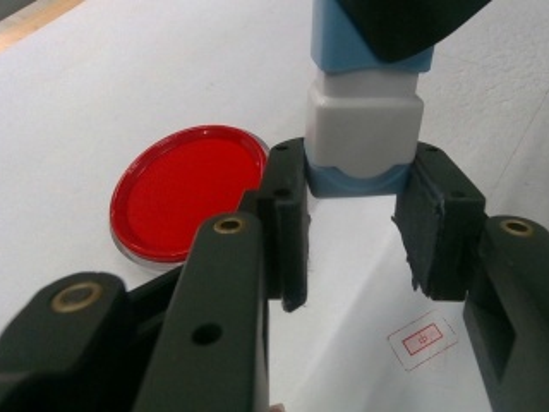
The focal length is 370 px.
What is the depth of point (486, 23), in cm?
22.9
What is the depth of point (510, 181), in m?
0.163
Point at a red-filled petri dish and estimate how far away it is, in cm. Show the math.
Position in the image: (184, 184)
Endpoints: (120, 249), (239, 130)
Apparent size = sqrt((239 - 120)^2 + (249 - 130)^2) = 168 px
True size: about 7.6 cm
Depth = focal length * true size / apparent size = 370 * 7.6 / 168 = 16.7 cm
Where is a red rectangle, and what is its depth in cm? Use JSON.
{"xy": [419, 340], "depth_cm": 13.1}
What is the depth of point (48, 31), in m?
0.315
